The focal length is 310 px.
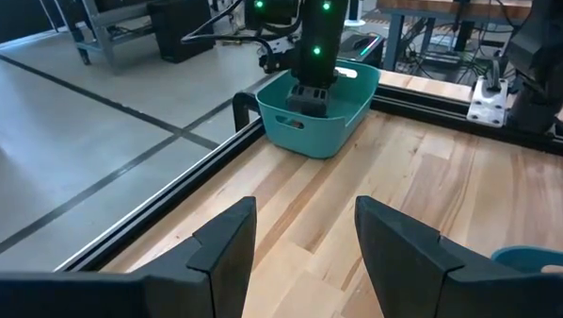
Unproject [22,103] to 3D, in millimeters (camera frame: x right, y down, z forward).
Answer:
(-2313, -496, 2697)

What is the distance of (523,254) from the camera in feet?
0.757

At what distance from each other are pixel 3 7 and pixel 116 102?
2.476 meters

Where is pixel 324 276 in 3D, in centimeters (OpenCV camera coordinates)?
(4.3, 11.7, 30.6)

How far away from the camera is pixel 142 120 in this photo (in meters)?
2.362

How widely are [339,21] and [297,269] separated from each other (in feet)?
1.008

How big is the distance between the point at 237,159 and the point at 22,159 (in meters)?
2.289

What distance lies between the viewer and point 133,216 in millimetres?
361

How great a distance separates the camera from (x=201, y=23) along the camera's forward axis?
335.8 cm

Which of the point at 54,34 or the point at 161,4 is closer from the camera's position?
the point at 161,4

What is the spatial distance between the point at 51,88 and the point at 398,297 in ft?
12.177

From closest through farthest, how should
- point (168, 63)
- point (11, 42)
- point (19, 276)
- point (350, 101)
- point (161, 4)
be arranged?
point (19, 276)
point (350, 101)
point (161, 4)
point (168, 63)
point (11, 42)

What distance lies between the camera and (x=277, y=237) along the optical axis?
347 mm

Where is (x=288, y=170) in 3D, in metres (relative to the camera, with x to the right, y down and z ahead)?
(0.010, 0.016, 0.439)

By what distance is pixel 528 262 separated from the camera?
0.233m

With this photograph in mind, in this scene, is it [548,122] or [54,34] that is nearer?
[548,122]

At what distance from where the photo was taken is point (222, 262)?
0.212 feet

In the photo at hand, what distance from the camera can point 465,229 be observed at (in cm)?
34.3

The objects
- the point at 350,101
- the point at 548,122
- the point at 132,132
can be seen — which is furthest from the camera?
the point at 132,132

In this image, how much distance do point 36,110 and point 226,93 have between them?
161.4cm

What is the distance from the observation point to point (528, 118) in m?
0.440

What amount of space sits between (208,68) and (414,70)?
198.4 centimetres

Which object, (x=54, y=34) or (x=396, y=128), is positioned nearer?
(x=396, y=128)
